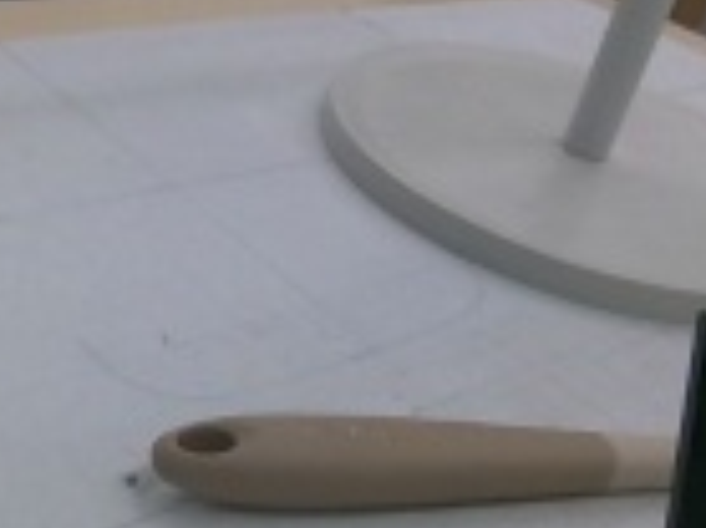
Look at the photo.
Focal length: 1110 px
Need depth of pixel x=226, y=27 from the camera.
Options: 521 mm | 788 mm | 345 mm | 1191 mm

521 mm

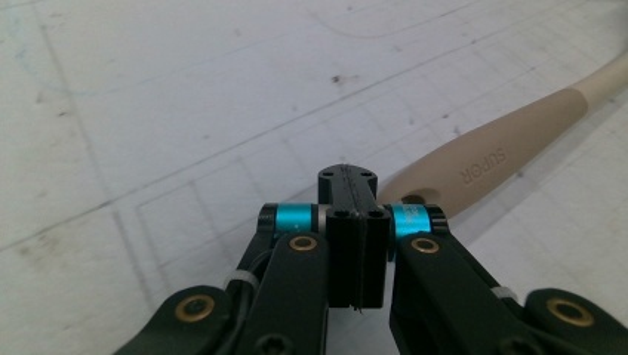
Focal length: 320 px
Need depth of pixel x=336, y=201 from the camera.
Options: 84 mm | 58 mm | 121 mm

84 mm

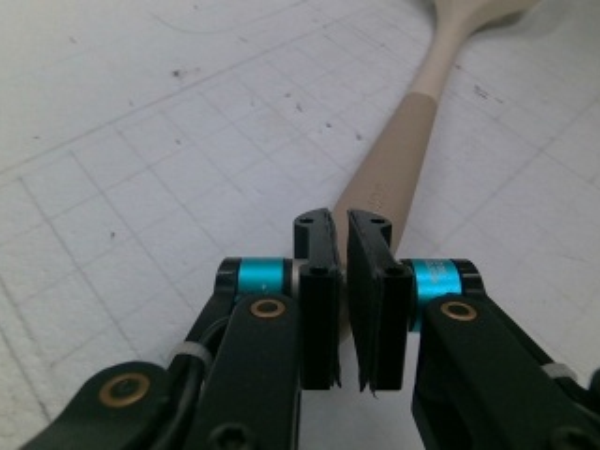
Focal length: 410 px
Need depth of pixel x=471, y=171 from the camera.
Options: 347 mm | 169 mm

169 mm

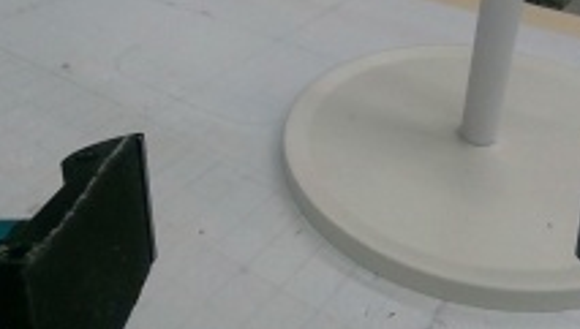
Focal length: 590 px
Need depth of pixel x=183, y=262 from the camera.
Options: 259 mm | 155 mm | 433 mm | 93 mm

259 mm

